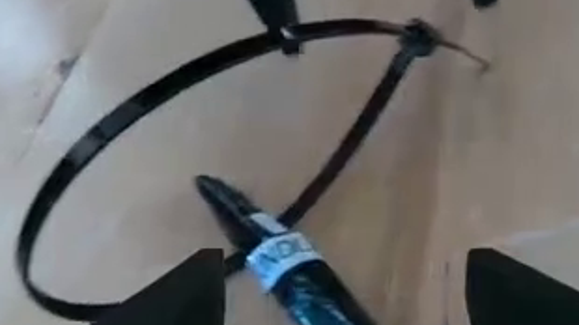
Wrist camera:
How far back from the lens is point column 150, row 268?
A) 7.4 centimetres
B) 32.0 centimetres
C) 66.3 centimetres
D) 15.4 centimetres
D
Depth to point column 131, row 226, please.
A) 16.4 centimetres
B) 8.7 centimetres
A
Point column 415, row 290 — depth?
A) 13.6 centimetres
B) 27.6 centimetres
A
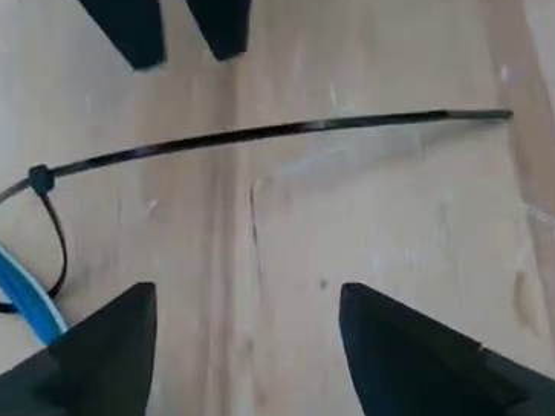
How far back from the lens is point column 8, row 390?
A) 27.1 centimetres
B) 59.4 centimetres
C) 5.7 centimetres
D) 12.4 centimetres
C
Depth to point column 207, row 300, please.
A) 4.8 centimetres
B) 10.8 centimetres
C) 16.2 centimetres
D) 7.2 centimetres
C
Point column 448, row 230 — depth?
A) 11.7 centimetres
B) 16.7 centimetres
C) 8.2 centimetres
B
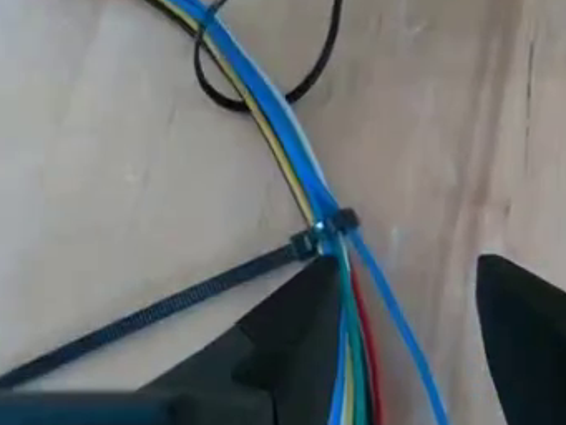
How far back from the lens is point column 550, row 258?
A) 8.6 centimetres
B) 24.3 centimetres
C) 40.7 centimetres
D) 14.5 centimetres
D
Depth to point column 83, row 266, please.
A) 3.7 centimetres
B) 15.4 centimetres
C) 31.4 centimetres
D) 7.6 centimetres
B
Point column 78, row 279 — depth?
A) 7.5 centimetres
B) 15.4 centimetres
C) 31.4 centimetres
B
